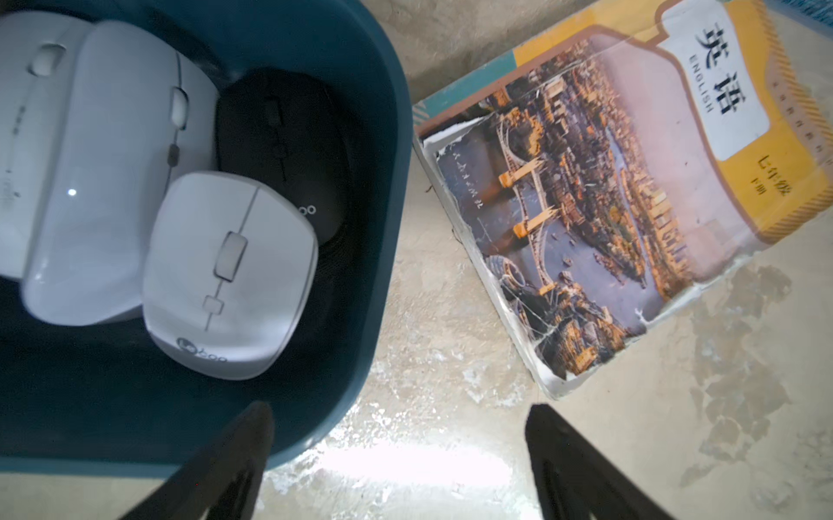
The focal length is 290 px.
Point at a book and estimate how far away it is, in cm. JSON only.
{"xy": [608, 190], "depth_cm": 18.0}
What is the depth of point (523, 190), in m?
0.17
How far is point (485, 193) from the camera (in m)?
0.16
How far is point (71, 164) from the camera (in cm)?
9.5
